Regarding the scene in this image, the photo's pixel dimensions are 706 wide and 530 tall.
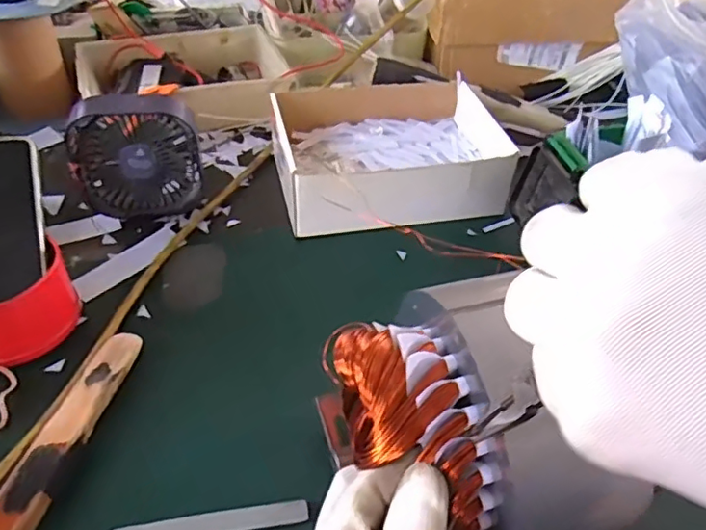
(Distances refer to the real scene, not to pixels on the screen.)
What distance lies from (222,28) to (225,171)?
0.868 ft

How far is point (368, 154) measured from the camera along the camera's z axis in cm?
64.8

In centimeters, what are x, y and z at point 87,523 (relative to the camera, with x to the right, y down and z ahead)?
(-17.2, 16.8, 38.6)

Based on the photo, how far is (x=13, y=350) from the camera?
0.465 m

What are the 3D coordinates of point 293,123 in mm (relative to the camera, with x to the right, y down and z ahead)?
(-71, -168, 692)

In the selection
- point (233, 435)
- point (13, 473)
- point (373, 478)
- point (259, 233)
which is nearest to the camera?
point (373, 478)

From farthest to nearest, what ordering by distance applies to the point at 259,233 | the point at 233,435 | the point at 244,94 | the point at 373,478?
the point at 244,94
the point at 259,233
the point at 233,435
the point at 373,478

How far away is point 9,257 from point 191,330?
15.1cm

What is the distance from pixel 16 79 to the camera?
2.316ft

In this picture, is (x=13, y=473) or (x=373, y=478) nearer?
(x=373, y=478)

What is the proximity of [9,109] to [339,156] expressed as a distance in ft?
1.409

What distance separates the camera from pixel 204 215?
2.038 feet

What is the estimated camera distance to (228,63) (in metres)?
0.840

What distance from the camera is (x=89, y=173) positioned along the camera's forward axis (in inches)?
23.03

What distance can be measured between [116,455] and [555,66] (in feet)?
2.507

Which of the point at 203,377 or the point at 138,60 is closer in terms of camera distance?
the point at 203,377

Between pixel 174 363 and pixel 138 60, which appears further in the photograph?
pixel 138 60

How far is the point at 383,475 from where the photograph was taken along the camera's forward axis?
253 mm

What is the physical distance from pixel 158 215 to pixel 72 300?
5.80 inches

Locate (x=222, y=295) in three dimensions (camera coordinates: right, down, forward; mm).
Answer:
(-121, 28, 547)

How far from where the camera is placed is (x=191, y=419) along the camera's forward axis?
1.476ft

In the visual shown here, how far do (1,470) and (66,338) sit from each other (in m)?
0.133

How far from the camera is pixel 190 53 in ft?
2.696
